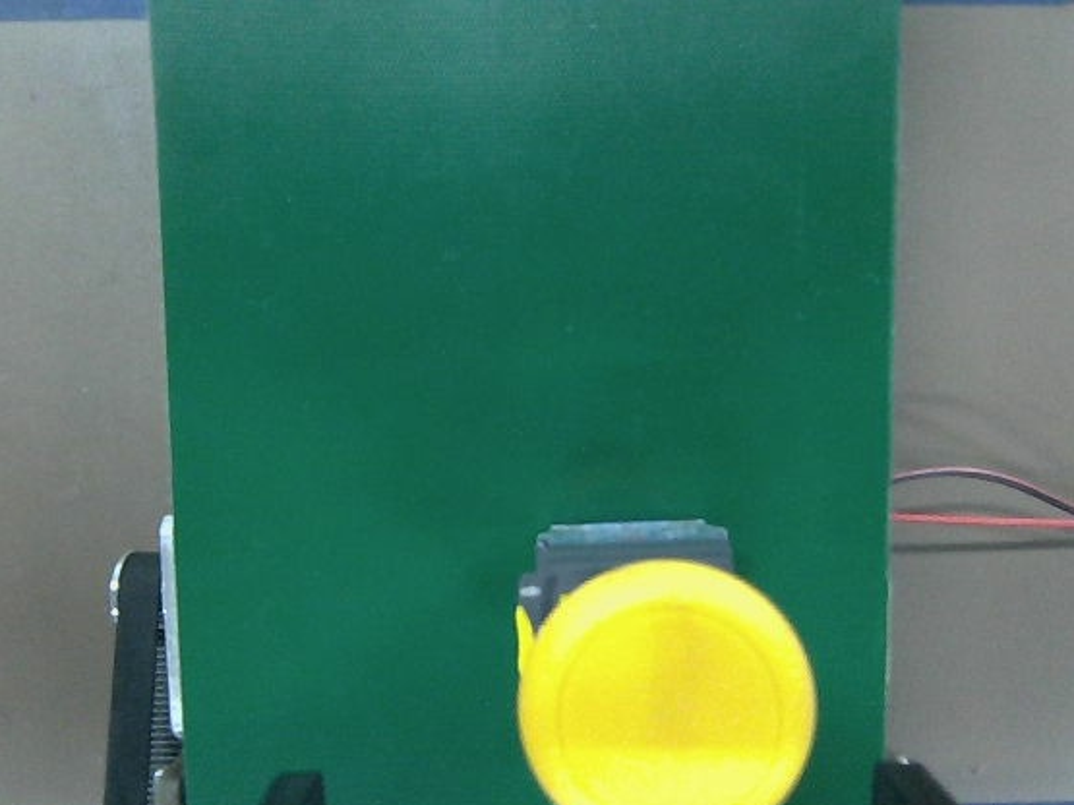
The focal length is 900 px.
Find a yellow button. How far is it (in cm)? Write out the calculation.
Position in the image: (666, 689)
Opposite edges: (519, 707), (815, 707)
Size in pixels = 815 - 519 = 296 px
True size ≈ 4.6 cm
Depth = focal length × true size / size in pixels = 900 × 4.6 / 296 = 14.0 cm
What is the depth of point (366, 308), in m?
0.181
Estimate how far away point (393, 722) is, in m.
0.191
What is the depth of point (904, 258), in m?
0.252
